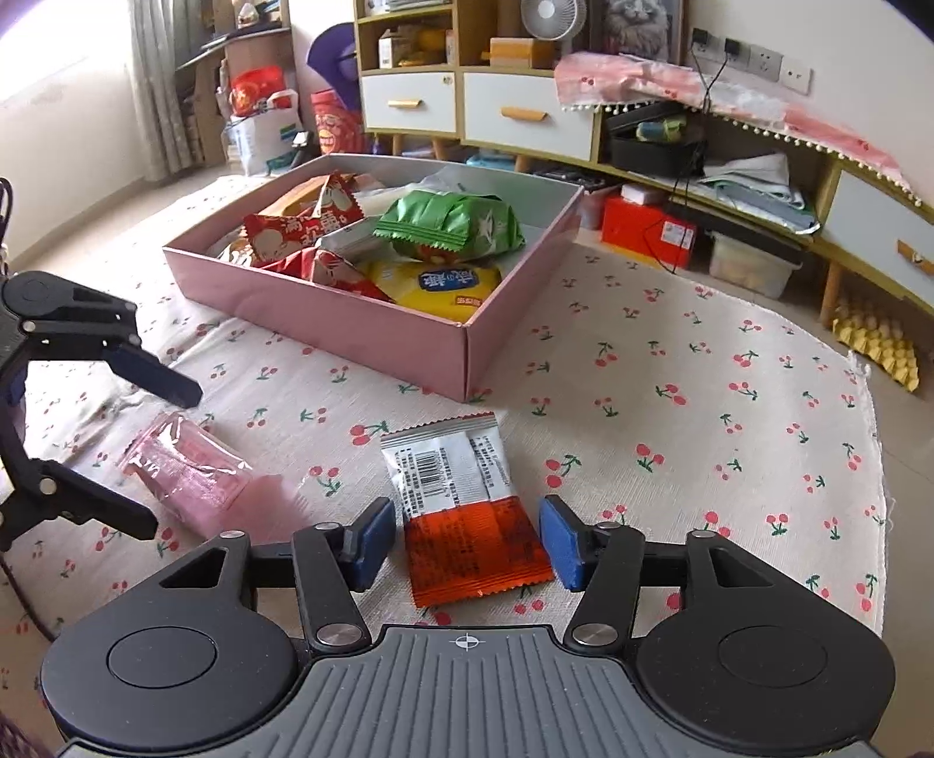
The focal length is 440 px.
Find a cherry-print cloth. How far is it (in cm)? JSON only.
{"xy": [650, 398], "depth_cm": 20.3}
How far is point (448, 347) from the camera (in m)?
0.184
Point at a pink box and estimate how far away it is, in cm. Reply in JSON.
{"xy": [436, 354], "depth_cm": 18.9}
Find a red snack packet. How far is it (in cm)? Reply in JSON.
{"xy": [471, 540], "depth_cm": 13.2}
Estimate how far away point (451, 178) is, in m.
0.324
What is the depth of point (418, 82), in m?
0.968
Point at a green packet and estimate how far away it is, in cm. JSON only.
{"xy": [429, 227], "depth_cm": 21.9}
